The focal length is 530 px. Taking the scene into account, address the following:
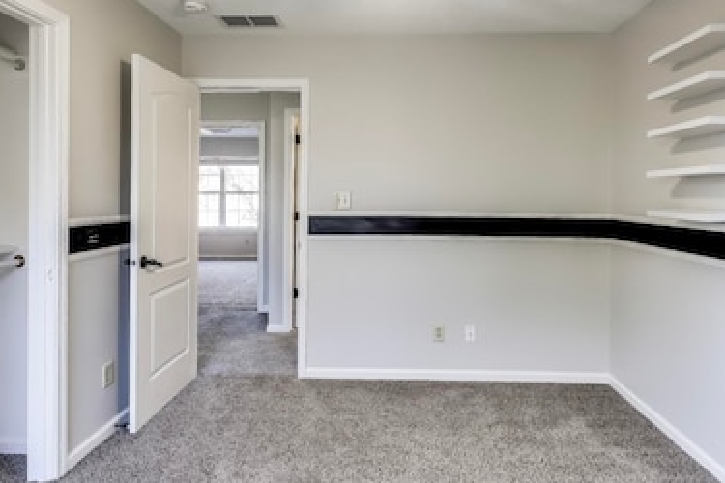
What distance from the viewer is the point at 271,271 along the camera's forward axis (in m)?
4.95

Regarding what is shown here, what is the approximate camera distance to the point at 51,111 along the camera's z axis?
227 cm

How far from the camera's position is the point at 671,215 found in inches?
92.5

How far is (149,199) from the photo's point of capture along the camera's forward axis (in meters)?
2.84

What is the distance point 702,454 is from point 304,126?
9.28ft

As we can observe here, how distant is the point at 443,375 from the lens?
11.6 ft

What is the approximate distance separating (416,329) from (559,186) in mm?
1328

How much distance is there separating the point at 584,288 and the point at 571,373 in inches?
22.3

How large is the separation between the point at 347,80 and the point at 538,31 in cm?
126

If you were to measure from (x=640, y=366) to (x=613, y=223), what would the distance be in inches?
34.8

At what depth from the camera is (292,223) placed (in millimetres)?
4950

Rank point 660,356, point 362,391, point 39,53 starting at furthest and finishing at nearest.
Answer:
point 362,391 → point 660,356 → point 39,53

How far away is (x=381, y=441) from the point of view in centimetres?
267

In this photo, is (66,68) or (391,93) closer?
(66,68)

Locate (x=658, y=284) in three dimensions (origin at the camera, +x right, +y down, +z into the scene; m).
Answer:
(1.59, 0.23, 2.81)

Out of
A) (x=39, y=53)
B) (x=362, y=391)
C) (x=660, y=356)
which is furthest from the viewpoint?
(x=362, y=391)

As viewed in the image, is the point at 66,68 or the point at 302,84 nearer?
the point at 66,68

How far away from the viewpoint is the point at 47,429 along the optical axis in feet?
7.58

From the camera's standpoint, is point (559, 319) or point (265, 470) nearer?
point (265, 470)

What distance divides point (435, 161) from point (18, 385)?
8.46ft

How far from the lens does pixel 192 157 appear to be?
3.38m

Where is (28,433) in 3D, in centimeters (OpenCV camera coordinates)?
(-145, 83, 238)

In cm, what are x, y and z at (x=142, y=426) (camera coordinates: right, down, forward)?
(-113, 95, 280)
